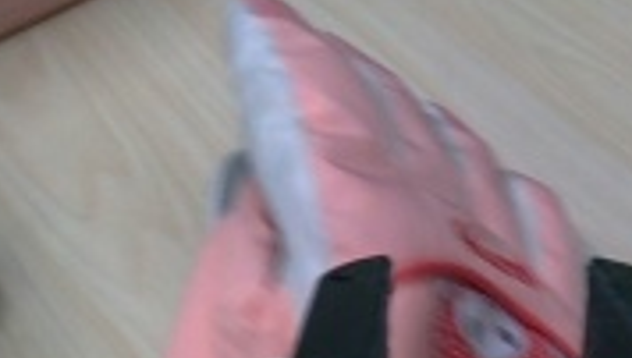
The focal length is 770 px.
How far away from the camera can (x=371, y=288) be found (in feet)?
0.30

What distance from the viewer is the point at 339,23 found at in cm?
34.3

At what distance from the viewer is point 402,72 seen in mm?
319

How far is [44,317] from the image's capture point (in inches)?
10.67

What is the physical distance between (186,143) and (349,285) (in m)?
0.23

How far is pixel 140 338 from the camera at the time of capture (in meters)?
0.26

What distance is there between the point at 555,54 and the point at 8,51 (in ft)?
0.77

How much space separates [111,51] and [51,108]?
0.122 feet

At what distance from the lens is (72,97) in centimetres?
33.8

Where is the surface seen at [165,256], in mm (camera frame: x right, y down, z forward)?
(-52, 28, 278)

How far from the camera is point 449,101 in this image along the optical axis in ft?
1.00

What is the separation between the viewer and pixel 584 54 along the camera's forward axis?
1.017ft

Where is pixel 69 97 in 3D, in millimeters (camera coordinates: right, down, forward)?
(-100, -32, 338)

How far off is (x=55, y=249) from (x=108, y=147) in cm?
4.9
